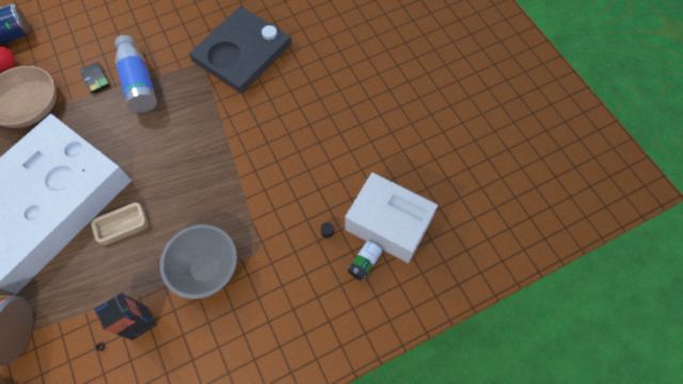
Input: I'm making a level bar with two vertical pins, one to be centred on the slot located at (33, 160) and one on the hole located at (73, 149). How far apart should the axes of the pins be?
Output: About 5.8 centimetres.
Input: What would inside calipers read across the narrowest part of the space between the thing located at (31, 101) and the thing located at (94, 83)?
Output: About 4.3 centimetres.
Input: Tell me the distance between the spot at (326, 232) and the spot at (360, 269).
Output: About 7.4 centimetres.
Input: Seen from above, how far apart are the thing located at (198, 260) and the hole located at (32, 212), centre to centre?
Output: About 24.5 centimetres.
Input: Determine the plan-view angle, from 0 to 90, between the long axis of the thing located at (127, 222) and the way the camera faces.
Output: About 67°.
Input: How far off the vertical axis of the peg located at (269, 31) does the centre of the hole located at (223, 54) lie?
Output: About 8.5 centimetres.
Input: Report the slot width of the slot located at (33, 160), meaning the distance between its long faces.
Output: About 1.3 centimetres.
